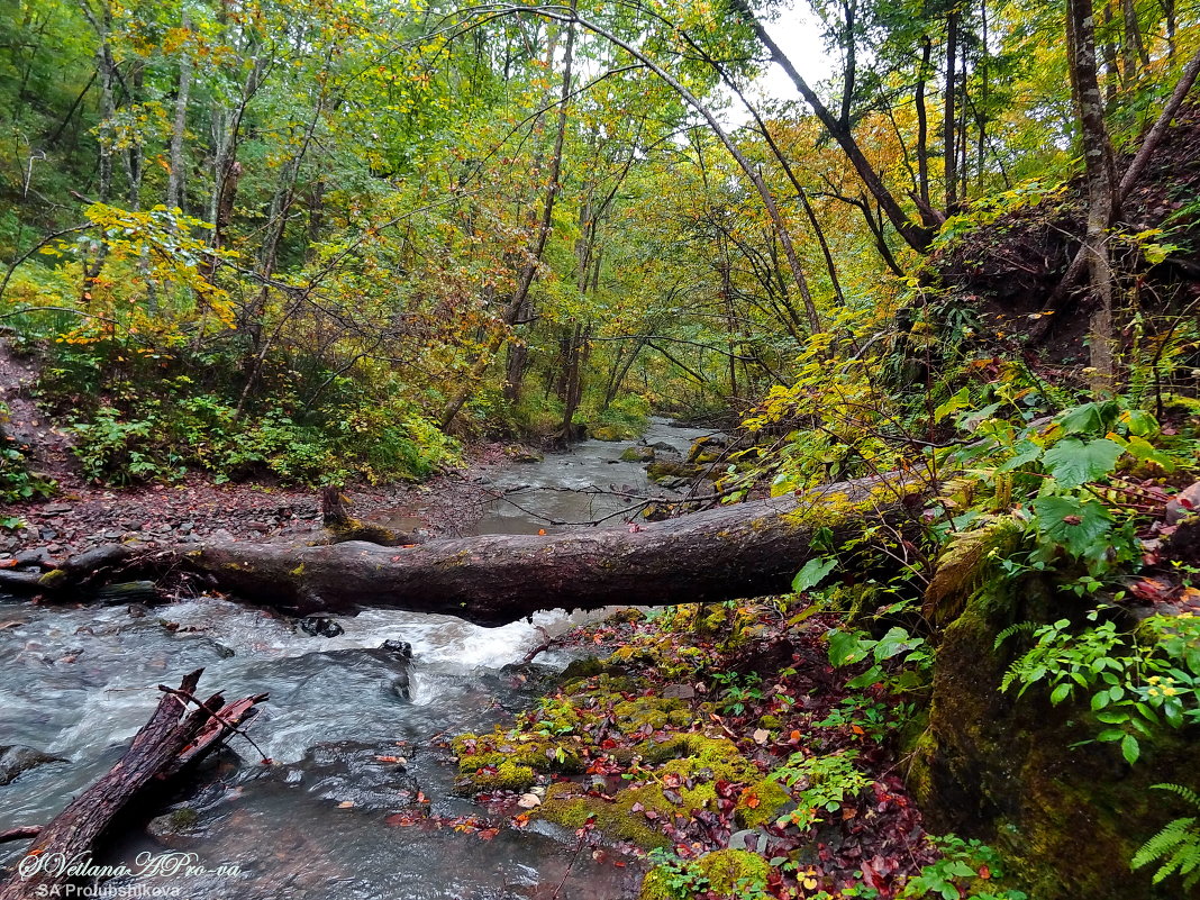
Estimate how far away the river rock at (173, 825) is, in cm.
302.7
